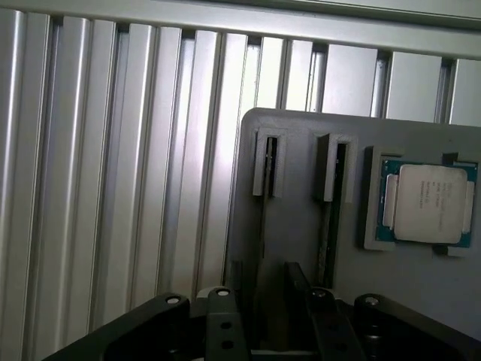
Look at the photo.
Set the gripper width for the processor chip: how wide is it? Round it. Width-wise, the processor chip comes in at 5 centimetres.
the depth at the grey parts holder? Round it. In camera coordinates, the grey parts holder has a depth of 17 centimetres.
